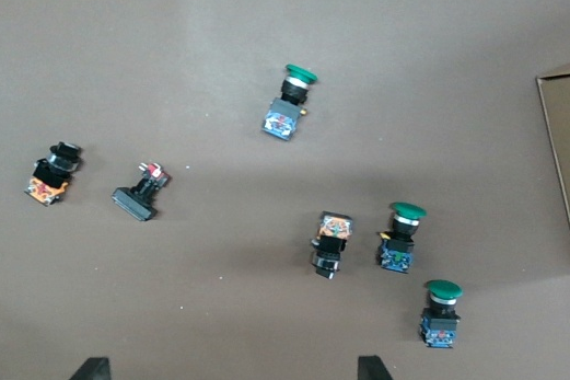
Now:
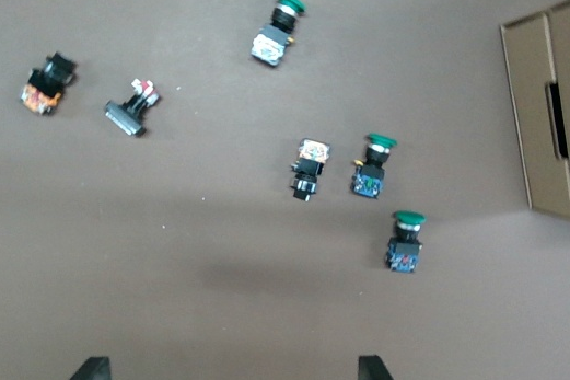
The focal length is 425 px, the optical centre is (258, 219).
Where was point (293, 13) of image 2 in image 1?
[304, 85]
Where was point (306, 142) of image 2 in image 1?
[327, 218]
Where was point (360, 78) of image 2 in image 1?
[382, 144]
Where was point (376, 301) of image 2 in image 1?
[412, 375]
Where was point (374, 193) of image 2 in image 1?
[404, 267]
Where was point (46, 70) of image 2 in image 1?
[51, 161]
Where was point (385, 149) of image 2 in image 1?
[413, 221]
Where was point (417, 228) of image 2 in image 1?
[453, 302]
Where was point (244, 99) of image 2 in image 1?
[257, 174]
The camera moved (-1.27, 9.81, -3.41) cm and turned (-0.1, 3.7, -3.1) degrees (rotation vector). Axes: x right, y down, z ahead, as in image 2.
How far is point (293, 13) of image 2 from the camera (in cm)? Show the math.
In image 1: (304, 85)
Lens distortion: small
With the camera's turn undone = (304, 85) rotated by (0.1, -3.7, 3.1) degrees = (284, 87)
Shift in y = 87 - 13 = 74 px
Pixels from centre = 87 - 219 = -132 px
Depth = (focal length · move down - pixels from centre · move ahead) / shift = (425 · 9.81 - (-132) · (-3.41)) / 74 = (4169.25 - 450.12) / 74 = 3719.13 / 74 = 50.3 cm
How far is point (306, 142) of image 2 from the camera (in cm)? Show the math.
In image 1: (327, 218)
Lens distortion: small
With the camera's turn undone = (327, 218) rotated by (0.1, -3.7, 3.1) degrees = (299, 220)
Shift in y = 220 - 142 = 78 px
Pixels from centre = 220 - 219 = 1 px
Depth = (focal length · move down - pixels from centre · move ahead) / shift = (425 · 9.81 - 1 · (-3.41)) / 78 = (4169.25 - (-3.41)) / 78 = 4172.66 / 78 = 53.5 cm
